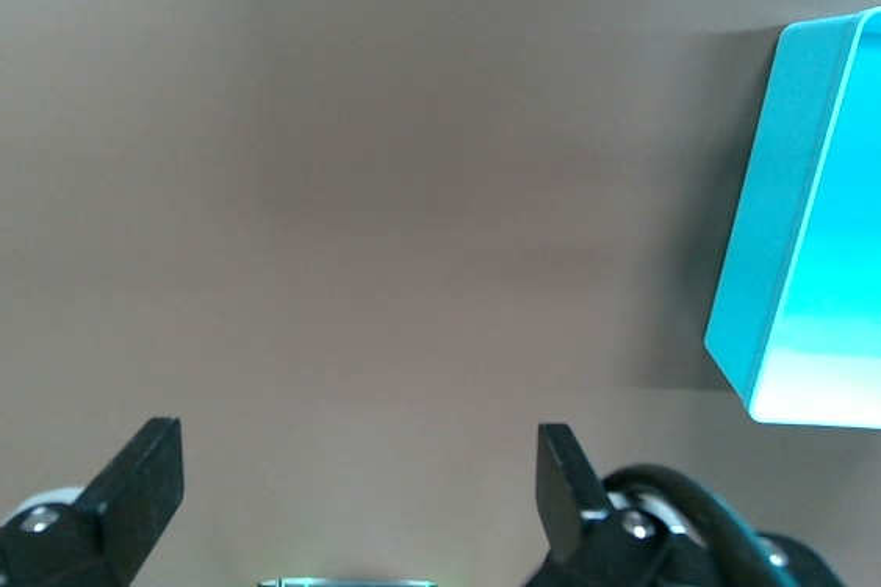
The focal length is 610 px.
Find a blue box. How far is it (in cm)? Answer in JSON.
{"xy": [805, 320], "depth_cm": 57.1}
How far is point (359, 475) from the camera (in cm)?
61.7
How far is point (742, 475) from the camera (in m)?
0.62
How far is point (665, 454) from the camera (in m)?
0.61
